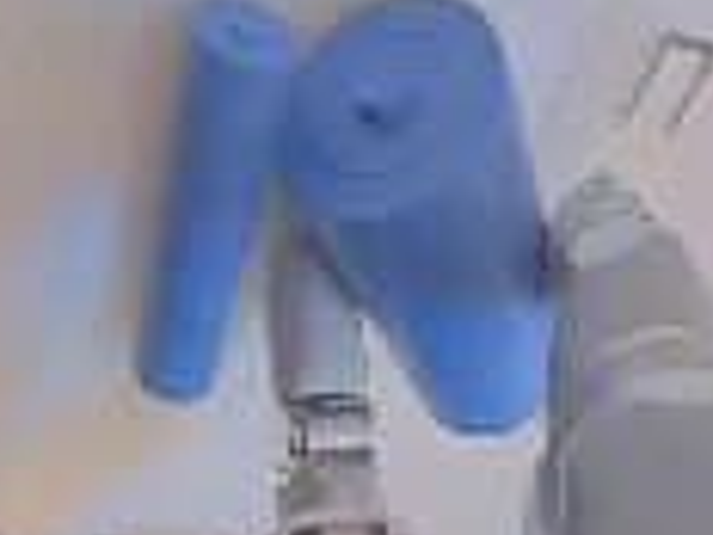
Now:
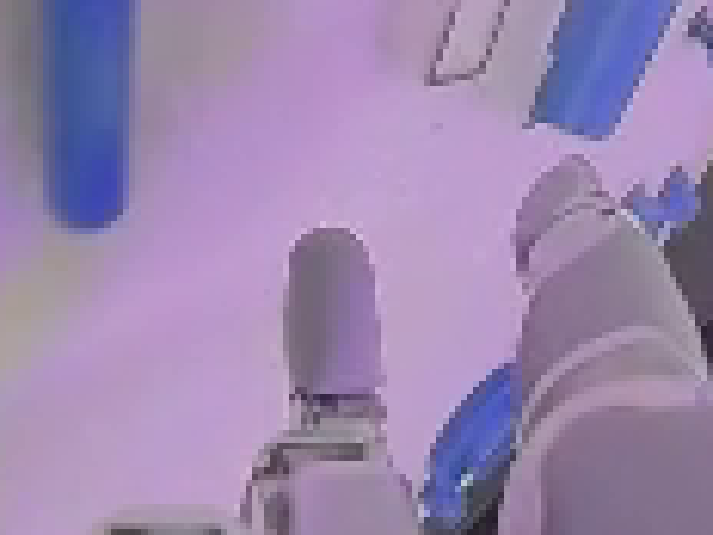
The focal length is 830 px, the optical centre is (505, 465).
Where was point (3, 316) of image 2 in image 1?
[81, 463]
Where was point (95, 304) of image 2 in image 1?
[175, 466]
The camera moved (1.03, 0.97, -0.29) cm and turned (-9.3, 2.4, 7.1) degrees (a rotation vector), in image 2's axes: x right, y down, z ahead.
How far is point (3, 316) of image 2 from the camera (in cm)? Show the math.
Same point in image 1: (81, 463)
Lens distortion: too large to triangulate
Estimated depth ≈ 13.8 cm
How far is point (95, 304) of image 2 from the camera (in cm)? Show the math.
Same point in image 1: (175, 466)
Lens distortion: too large to triangulate
Estimated depth ≈ 15.6 cm
